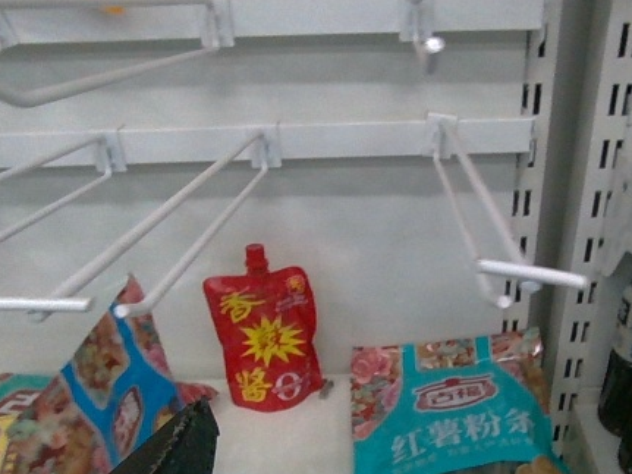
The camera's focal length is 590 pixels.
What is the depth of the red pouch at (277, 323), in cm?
54.2
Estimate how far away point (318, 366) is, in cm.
63.2
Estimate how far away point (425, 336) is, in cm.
62.9
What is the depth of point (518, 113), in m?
0.517
